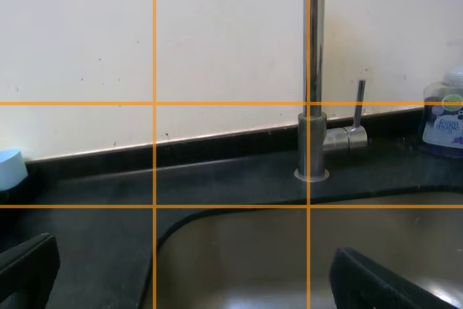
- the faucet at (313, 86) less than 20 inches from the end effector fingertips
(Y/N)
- Y.
